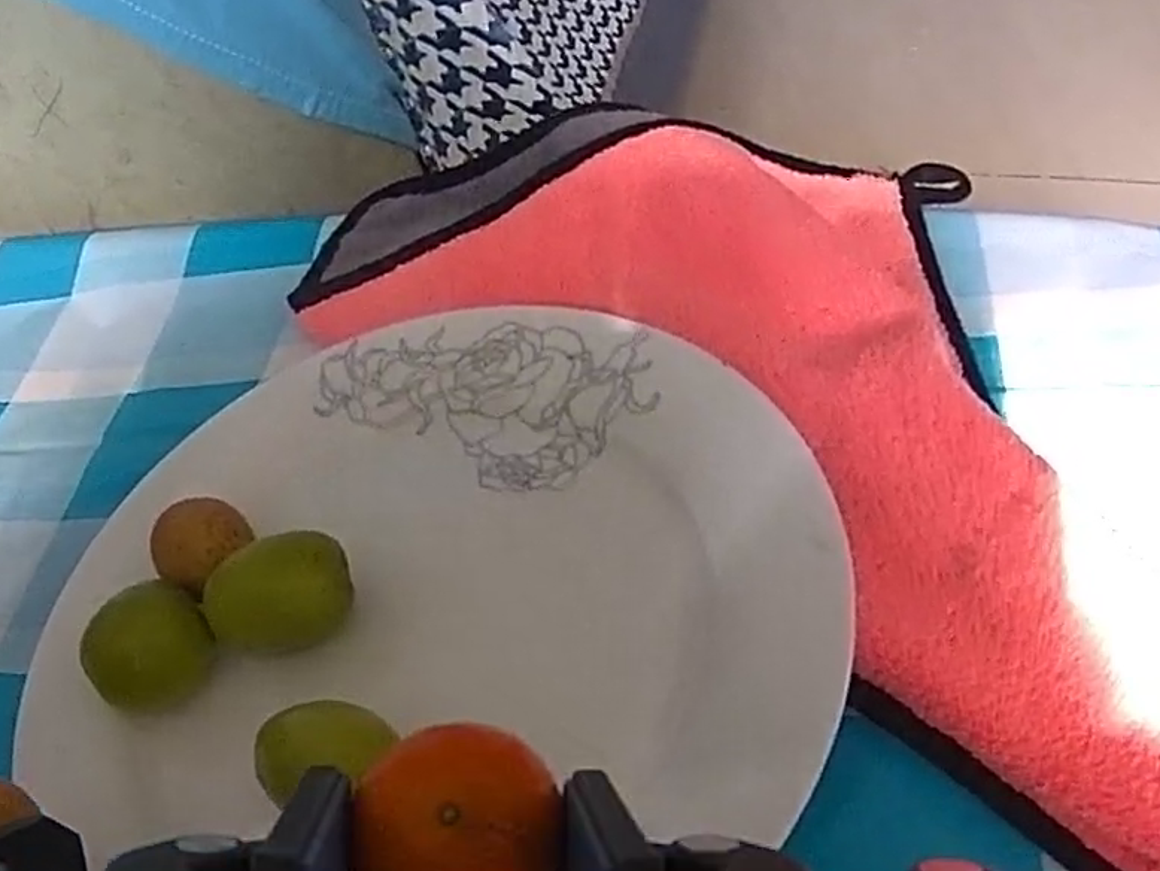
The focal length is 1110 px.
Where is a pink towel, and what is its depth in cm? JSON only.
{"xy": [1007, 618], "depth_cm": 19.2}
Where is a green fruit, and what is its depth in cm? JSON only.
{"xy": [279, 591], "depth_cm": 25.3}
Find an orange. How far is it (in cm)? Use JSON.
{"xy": [461, 813], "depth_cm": 12.9}
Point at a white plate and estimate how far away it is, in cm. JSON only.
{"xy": [594, 545], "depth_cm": 25.7}
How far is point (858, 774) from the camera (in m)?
0.213
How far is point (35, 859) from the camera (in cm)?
18.4
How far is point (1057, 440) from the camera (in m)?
0.245
